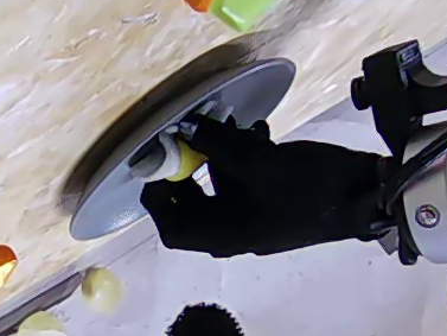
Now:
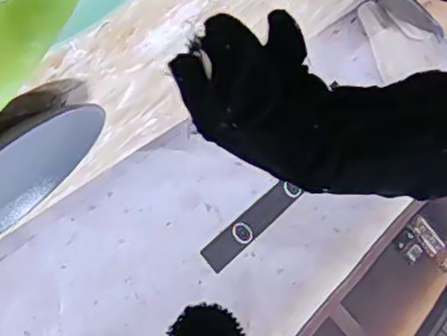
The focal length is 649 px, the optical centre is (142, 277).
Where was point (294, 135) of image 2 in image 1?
moved
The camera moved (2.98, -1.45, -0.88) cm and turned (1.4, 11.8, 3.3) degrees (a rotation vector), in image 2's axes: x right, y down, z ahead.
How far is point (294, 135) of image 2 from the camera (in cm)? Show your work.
Match in image 1: it moved, so can't triangulate
Depth ~ 20.4 cm
